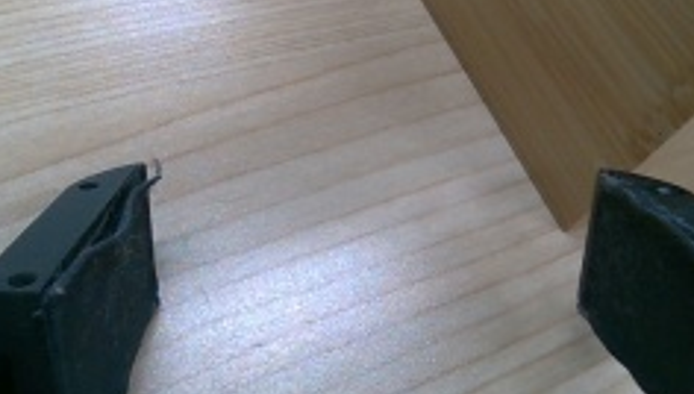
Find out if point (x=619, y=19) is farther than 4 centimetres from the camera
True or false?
true
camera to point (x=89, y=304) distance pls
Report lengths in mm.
69 millimetres
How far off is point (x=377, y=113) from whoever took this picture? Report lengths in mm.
133 millimetres
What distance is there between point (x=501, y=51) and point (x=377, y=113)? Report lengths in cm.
2.8 centimetres
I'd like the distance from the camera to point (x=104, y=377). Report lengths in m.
0.073 metres
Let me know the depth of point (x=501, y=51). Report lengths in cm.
13.2 centimetres
